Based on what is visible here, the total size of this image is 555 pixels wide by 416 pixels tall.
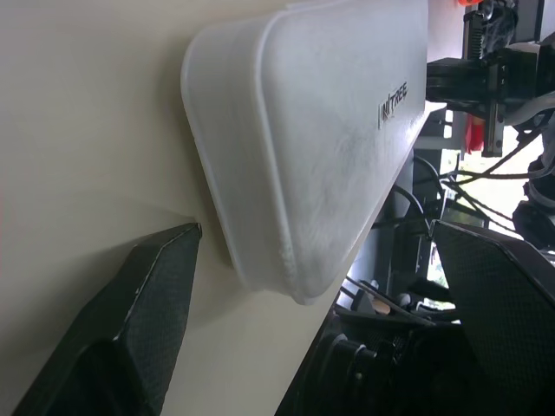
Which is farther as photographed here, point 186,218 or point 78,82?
point 186,218

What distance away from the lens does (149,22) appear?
0.274 feet

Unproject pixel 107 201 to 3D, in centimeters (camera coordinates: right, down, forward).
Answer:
(-4.1, -0.2, 8.2)

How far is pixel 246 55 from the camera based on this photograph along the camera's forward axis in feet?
0.236

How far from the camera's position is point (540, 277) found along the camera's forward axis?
0.206 ft

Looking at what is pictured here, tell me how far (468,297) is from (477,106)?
0.274 metres

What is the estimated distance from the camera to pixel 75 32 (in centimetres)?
7.1

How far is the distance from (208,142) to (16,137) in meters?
0.040

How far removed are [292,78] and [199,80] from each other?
0.88 inches

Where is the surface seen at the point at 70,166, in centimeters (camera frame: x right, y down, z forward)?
(-4.5, -0.9, 7.4)

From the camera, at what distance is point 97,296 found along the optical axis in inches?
2.45

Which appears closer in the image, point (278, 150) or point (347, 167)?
point (278, 150)

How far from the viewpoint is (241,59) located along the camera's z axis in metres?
0.073

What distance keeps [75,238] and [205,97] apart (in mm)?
44

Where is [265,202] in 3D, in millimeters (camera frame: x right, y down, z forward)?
(-3, -2, 86)

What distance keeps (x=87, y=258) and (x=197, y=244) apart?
2.7 centimetres

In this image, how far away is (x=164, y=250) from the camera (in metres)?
0.075

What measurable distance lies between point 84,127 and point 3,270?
0.110ft

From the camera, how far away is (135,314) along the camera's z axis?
0.061 m

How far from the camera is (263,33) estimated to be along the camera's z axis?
2.84 inches

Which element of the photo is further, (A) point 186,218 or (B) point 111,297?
(A) point 186,218
